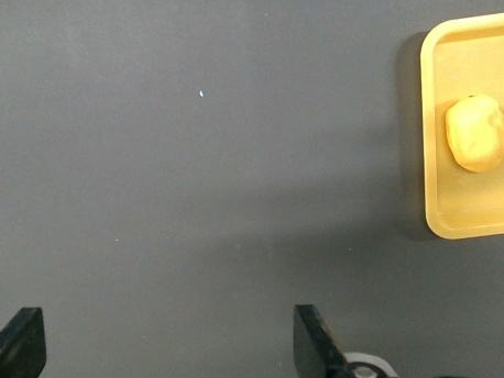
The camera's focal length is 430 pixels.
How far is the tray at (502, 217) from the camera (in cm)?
51.5
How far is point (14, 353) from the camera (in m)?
0.126
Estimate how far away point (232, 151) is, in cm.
53.5
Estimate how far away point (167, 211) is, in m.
0.550
